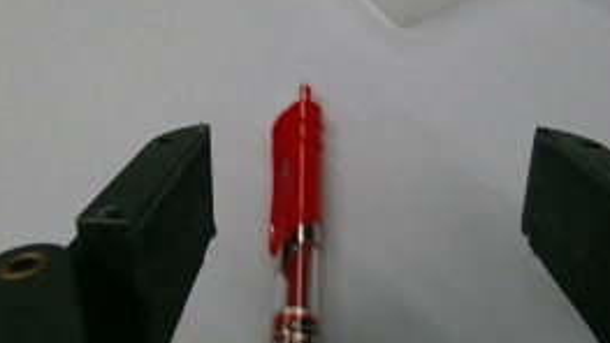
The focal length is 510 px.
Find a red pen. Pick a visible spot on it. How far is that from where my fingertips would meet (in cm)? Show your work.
Where the fingertips would meet: pixel (359, 149), depth ≈ 11.2 cm
Red pen: pixel (298, 130), depth ≈ 15.4 cm
Ahead = object depth - fingertip depth = 15.4 - 11.2 = 4.2 cm
Right of the fingertips ≈ -1.5 cm
Down from the fingertips ≈ -0.3 cm
Distance = sqrt(ahead^2 + right^2 + down^2) = sqrt(4.2^2 + (-1.5)^2 + (-0.3)^2) = 4.5 cm
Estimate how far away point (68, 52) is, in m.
0.20
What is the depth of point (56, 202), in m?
0.16
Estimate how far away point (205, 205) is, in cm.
9.5
